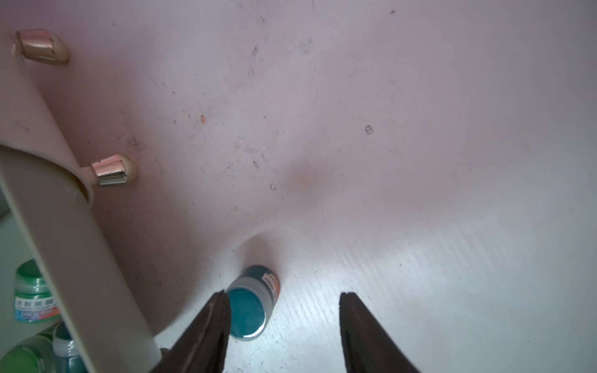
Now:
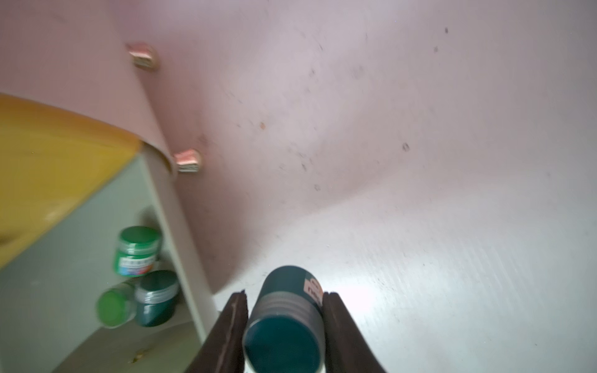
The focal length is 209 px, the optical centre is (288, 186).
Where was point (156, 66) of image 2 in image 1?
[64, 58]
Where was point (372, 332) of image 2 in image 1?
hidden
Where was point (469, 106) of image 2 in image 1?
[435, 75]
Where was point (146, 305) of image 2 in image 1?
[69, 358]
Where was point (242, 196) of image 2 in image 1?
[186, 207]
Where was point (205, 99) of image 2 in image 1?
[132, 93]
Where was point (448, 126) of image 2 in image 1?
[414, 100]
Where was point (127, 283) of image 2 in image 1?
[42, 335]
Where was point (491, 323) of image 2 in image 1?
[479, 322]
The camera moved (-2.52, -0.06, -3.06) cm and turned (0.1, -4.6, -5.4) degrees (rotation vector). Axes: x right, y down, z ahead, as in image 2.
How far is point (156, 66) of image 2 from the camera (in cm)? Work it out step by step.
Match in image 1: (64, 58)
Lens distortion: small, but non-square pixels can throw off triangulation
Estimated depth ≈ 23.8 cm
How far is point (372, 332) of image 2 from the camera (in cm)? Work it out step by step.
Match in image 1: hidden, so can't triangulate
Estimated depth ≈ 18.0 cm
